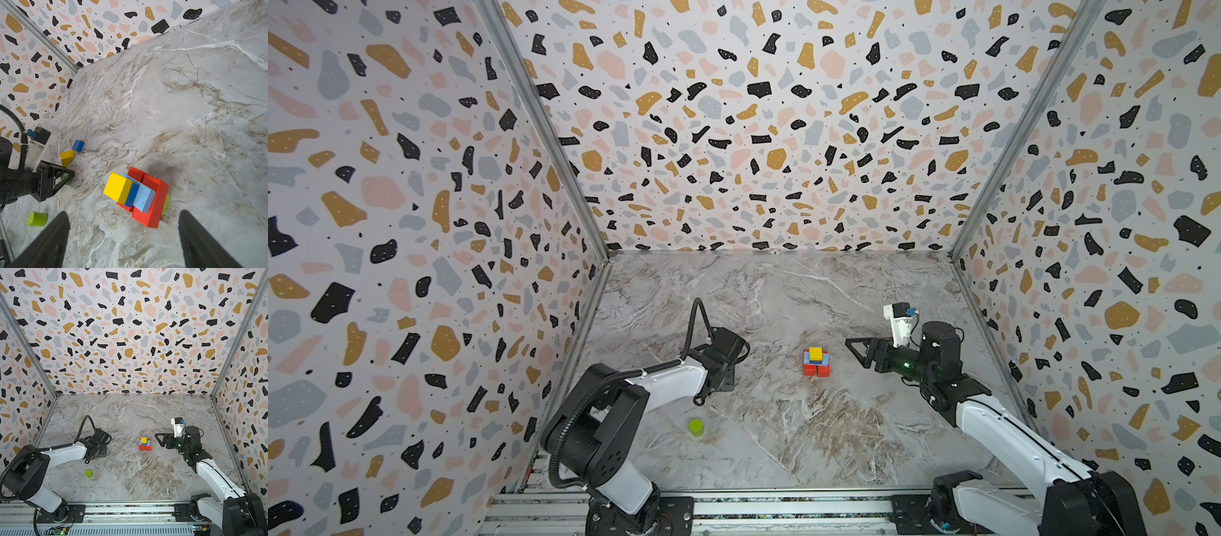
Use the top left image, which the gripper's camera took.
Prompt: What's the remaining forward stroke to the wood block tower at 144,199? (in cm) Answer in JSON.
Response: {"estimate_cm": 7.8}

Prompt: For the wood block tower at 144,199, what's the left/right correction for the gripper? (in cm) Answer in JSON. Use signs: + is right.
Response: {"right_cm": 2.9}

